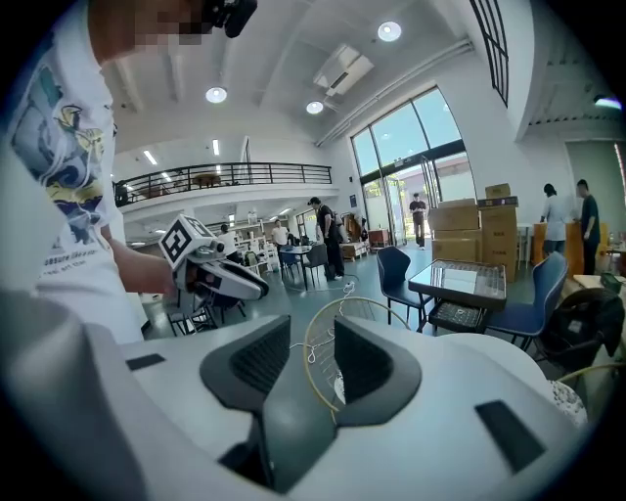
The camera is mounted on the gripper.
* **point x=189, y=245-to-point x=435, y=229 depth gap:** 1.89 m
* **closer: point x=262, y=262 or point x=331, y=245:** Point x=331, y=245
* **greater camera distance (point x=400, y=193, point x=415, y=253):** Point x=400, y=193
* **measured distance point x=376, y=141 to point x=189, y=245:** 5.91 m
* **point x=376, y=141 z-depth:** 4.17 m
